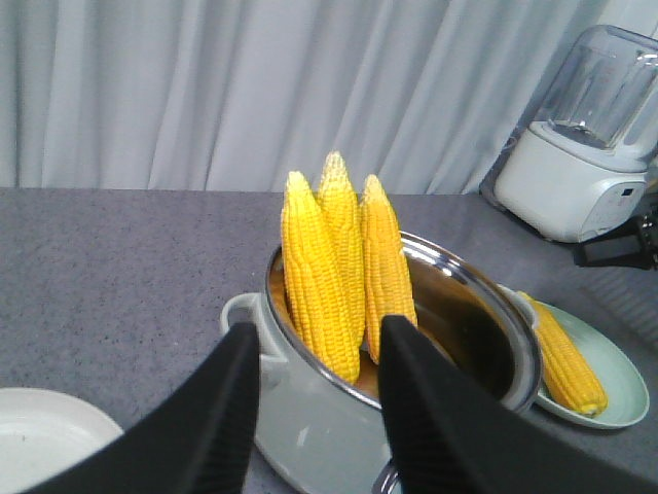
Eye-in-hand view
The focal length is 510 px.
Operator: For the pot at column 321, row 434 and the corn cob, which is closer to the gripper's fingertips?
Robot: pot
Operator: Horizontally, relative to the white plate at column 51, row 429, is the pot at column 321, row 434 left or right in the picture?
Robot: right
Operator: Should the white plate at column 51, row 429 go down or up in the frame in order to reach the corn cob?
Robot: up
